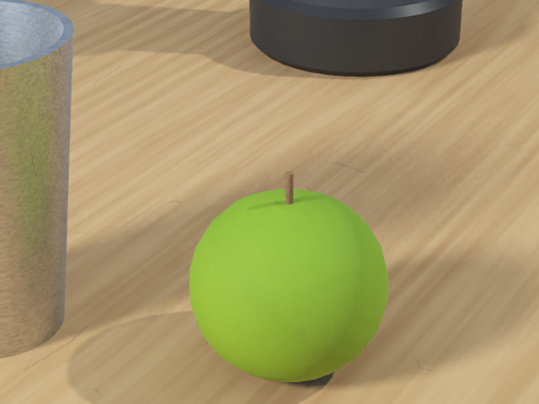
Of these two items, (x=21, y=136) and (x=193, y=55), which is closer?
(x=21, y=136)

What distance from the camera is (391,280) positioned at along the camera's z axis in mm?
461

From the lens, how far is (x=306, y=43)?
2.064 feet

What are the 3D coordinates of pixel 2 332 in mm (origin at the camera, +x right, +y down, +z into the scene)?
(-86, 42, 412)

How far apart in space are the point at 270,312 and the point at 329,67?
0.276 m

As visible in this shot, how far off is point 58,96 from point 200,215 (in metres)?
0.129

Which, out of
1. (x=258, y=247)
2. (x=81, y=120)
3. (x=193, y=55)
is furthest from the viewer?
(x=193, y=55)

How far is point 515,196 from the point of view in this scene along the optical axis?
51.9 cm

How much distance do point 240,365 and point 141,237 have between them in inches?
4.41

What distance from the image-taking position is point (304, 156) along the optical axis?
0.553m

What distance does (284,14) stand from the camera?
2.069 feet

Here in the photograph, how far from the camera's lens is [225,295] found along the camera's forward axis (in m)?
0.379

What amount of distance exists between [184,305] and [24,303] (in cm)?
6.0

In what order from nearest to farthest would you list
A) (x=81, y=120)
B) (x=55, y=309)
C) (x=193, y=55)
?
(x=55, y=309) < (x=81, y=120) < (x=193, y=55)

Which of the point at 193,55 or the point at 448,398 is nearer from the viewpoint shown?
the point at 448,398

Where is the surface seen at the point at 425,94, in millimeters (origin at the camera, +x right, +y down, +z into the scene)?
(74, -51, 614)

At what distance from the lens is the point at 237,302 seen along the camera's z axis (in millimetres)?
377

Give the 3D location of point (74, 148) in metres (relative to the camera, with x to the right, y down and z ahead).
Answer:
(-0.085, -0.023, 0.560)

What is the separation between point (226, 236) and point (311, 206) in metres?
0.027

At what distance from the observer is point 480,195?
0.520 m

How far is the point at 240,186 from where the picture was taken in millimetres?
528

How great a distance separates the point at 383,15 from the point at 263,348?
279 mm

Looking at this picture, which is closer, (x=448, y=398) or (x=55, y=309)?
(x=448, y=398)
